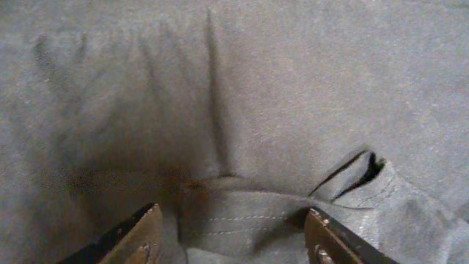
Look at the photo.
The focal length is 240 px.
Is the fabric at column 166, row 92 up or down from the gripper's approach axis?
It's up in the gripper's frame.

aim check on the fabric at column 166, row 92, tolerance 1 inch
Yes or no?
No.

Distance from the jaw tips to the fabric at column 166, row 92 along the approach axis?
48 millimetres in the pointing direction.

